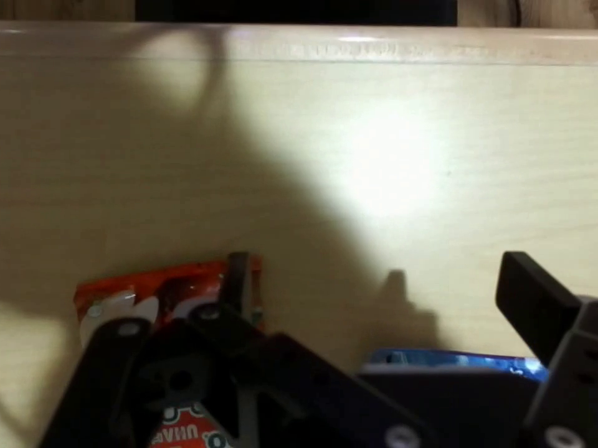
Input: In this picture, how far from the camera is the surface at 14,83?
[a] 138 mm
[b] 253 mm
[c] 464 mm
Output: [b] 253 mm
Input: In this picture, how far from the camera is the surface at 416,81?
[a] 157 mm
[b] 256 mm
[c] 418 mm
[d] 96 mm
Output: [b] 256 mm
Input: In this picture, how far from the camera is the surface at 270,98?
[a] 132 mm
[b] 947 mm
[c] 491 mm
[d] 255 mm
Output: [d] 255 mm
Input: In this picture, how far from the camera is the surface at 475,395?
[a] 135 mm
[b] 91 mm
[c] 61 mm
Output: [b] 91 mm
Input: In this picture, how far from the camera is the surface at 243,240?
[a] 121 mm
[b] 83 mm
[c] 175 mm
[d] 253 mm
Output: [d] 253 mm
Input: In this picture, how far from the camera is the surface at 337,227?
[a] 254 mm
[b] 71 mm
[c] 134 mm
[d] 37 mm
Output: [a] 254 mm
